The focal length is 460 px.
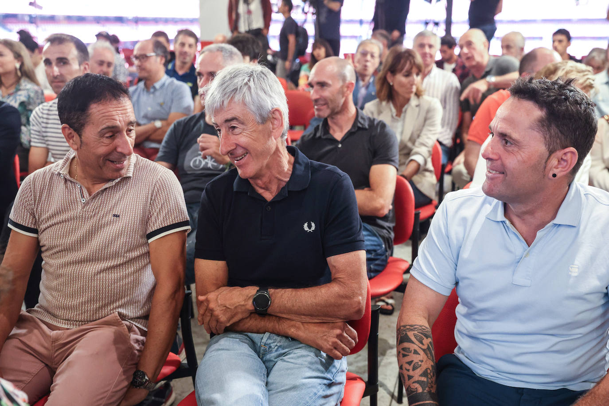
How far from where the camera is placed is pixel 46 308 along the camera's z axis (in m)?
1.60

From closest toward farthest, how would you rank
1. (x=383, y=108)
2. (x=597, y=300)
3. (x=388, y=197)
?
(x=597, y=300) < (x=388, y=197) < (x=383, y=108)

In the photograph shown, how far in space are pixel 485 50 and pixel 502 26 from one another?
11.6 feet

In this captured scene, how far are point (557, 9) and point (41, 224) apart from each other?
780 centimetres

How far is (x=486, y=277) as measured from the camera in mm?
1292

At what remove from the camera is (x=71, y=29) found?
359 inches

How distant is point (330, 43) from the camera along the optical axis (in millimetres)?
6781

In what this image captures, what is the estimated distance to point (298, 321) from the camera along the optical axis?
1463 millimetres

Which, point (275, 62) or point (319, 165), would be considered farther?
point (275, 62)

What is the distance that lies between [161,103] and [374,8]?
183 inches

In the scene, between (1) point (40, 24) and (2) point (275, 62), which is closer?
(2) point (275, 62)

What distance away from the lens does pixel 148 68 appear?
12.5ft

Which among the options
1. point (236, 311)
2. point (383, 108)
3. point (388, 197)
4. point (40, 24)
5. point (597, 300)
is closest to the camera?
point (597, 300)

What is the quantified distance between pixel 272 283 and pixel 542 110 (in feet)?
3.17

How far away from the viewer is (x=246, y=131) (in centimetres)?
152

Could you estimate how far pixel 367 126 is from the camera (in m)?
2.55

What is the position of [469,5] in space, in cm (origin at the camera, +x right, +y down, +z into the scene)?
(221, -264, 611)

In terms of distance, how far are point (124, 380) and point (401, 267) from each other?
1379 millimetres

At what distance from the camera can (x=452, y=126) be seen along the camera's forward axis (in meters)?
4.36

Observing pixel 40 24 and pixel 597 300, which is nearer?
pixel 597 300

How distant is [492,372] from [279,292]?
657 millimetres

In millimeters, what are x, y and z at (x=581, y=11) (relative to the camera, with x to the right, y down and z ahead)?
(4095, -2830, 6762)

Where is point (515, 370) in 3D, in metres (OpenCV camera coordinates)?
(0.58, 0.46, 1.25)
